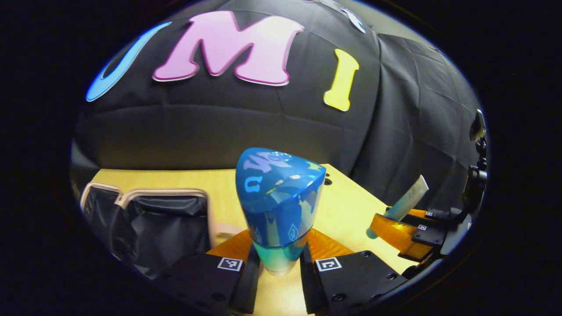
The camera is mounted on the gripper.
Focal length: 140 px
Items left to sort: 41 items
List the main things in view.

There is a shiny blue object held by a gripper, a light wooden table, a black-lined bin, dark cloth, large colourful letters and another gripper on the right.

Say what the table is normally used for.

Holding things or working on

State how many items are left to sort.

There are 41 items left to sort.

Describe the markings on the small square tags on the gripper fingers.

Black and white marker patterns

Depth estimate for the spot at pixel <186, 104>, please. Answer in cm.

Roughly 25cm.

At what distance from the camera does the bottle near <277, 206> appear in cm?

Roughly 5cm.

